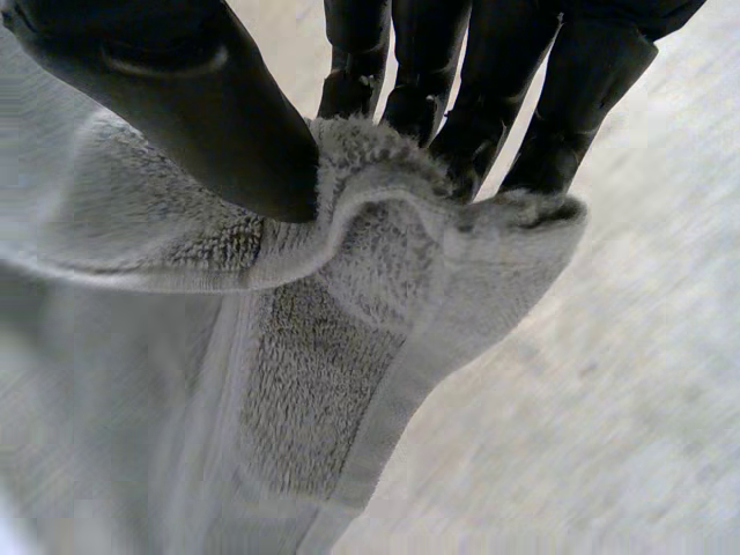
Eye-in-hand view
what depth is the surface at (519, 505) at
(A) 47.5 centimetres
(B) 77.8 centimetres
A
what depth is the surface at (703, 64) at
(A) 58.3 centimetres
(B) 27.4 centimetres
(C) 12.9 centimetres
A
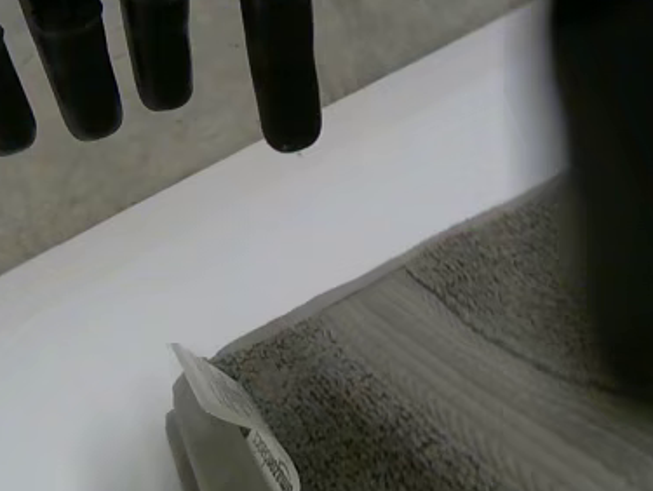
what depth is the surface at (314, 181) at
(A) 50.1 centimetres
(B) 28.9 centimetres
A
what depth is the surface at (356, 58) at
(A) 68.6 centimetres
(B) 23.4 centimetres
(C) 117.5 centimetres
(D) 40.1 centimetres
A
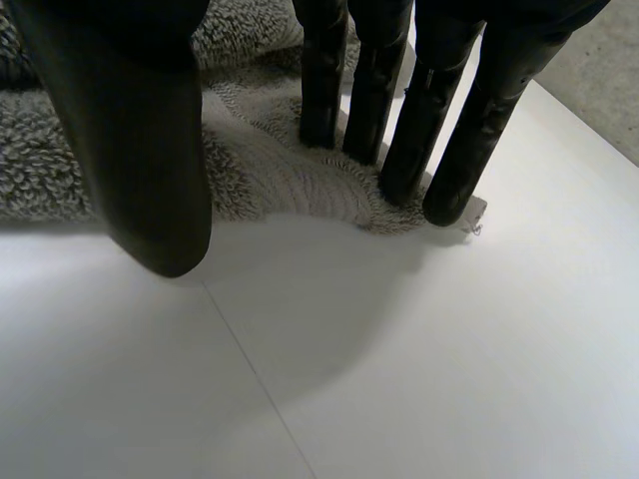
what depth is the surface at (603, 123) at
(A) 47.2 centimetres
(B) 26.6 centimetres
A
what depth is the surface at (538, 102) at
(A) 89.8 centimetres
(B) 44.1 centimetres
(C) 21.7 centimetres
B
